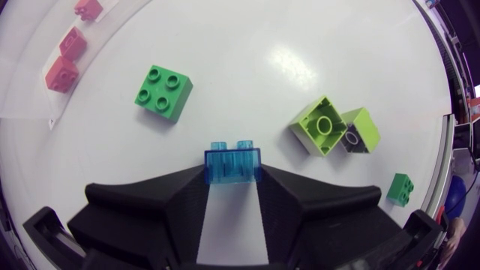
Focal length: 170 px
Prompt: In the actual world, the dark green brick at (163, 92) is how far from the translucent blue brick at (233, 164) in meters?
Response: 0.067

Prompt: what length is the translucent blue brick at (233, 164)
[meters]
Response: 0.032

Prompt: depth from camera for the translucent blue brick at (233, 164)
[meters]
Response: 0.093

